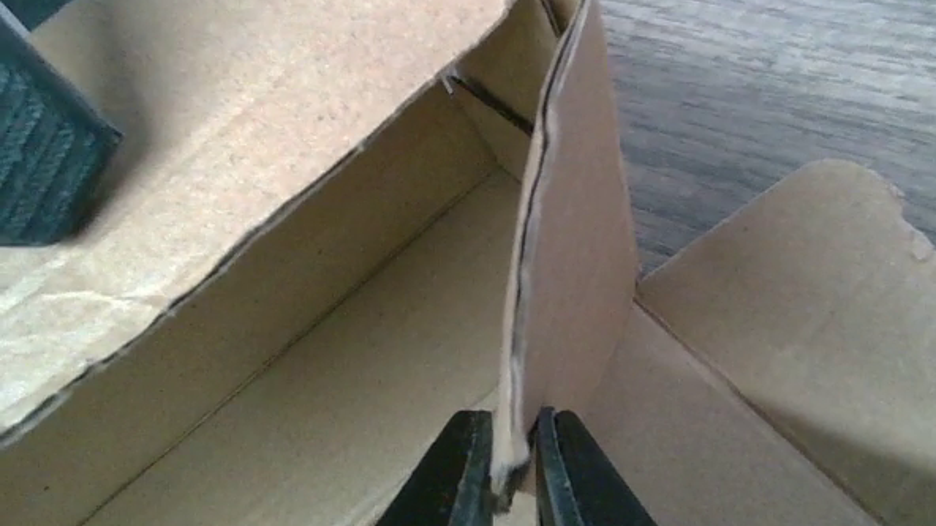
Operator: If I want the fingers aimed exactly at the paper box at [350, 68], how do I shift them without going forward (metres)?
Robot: left 0.019 and up 0.058
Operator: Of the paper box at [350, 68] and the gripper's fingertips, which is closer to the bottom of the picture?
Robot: the gripper's fingertips
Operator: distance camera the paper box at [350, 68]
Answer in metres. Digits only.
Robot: 0.071
